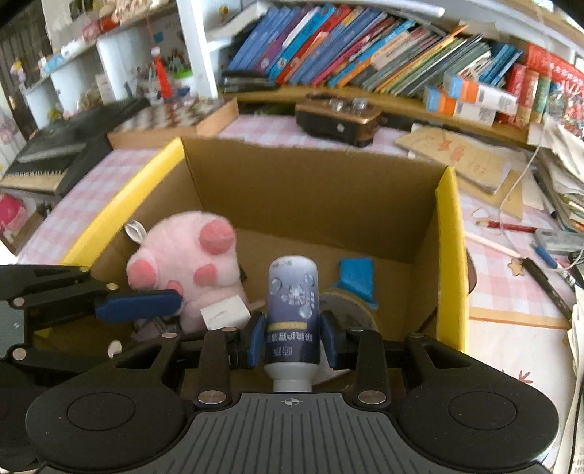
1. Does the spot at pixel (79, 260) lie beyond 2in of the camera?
yes
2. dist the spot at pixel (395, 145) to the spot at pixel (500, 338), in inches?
It's about 12.9in.
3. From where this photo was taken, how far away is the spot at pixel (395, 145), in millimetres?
Its depth is about 397mm.
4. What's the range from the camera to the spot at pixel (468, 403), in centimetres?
I'd say 4.7cm.
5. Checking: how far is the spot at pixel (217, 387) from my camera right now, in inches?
It's about 2.3in away.
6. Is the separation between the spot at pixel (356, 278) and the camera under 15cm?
no
